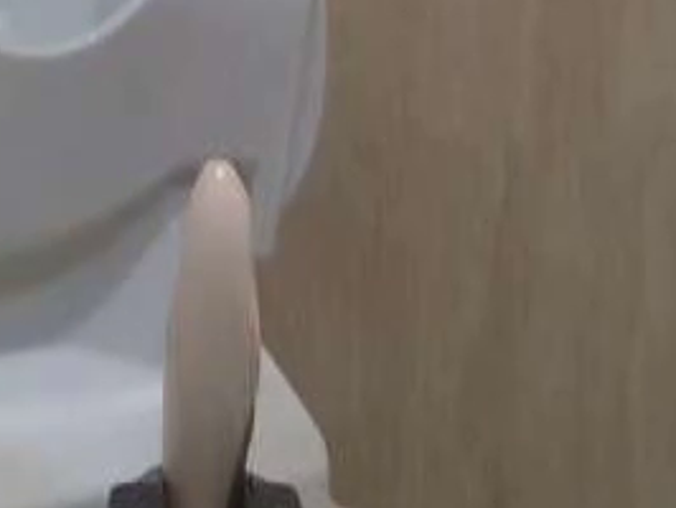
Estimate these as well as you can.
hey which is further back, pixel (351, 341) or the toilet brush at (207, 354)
Pixel (351, 341)
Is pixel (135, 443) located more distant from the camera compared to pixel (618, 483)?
No
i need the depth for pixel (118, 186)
0.371m
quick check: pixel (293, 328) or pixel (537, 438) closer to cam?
Pixel (537, 438)
